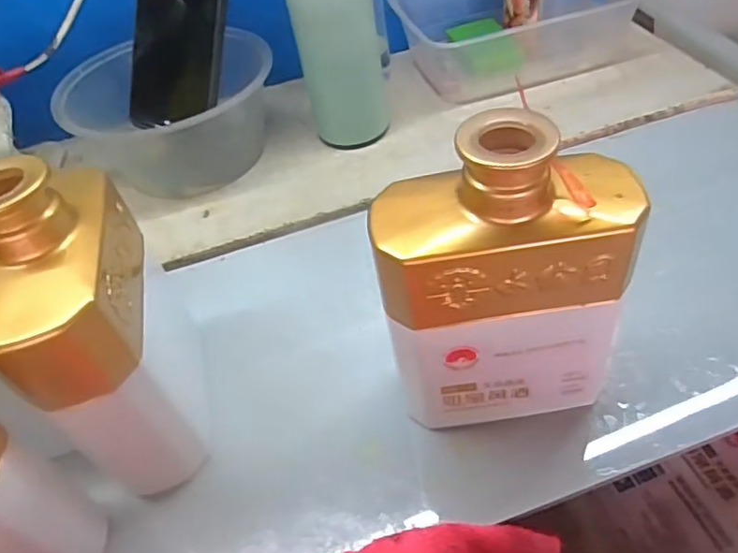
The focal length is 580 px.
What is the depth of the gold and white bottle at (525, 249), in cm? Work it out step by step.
Edge pixels: (507, 106), (507, 419)
Physical size ≈ 14.6 cm
Apparent size = 419 - 106 = 313 px
Depth = focal length × physical size / apparent size = 580 × 14.6 / 313 = 27.1 cm
